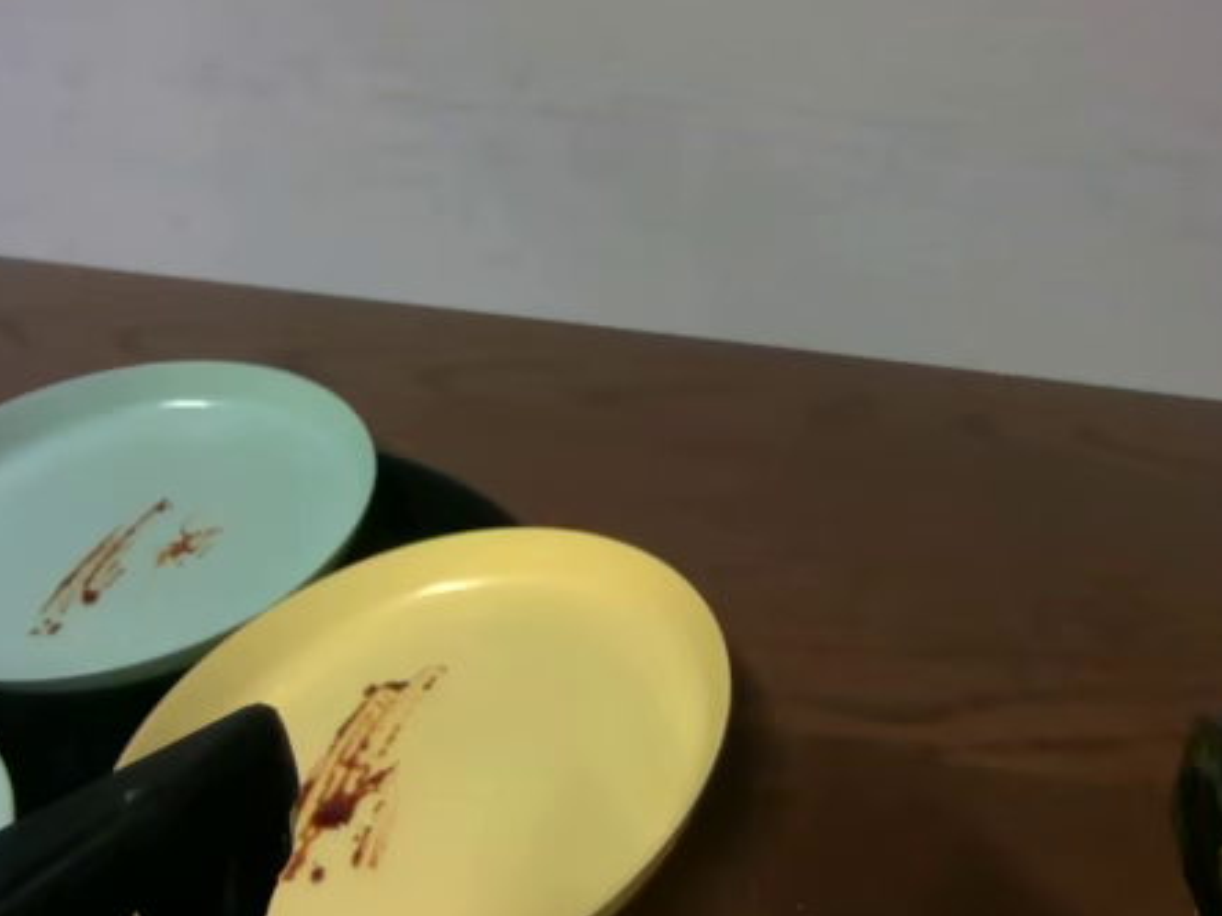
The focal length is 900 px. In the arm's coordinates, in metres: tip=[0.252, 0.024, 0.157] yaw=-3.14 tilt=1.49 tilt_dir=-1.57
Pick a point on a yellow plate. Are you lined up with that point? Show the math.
Yellow plate: at (470, 732)
Spot straight below the gripper: below the image
Offset right in the image ≈ -0.076 m
Offset up in the image ≈ 0.138 m
Image right, in the arm's axes = (cos(yaw), sin(yaw)) = (cos(-3.14), sin(-3.14)) = (-1.000, -0.002)
Image up, in the arm's axes = (-sin(yaw), cos(yaw)) = (0.002, -1.000)
Move = offset right × image right + offset up × image up = -0.076 × (-1.000, -0.002) + 0.138 × (0.002, -1.000) = (0.076, -0.138) m
New position = tip + move = (0.252, 0.024) + (0.076, -0.138) = (0.328, -0.114) m
Distance to move = √(0.076² + (-0.138)²) = 0.158 m
Lined up (within 0.02 m)? 0.158 ≥ 0.02, so no
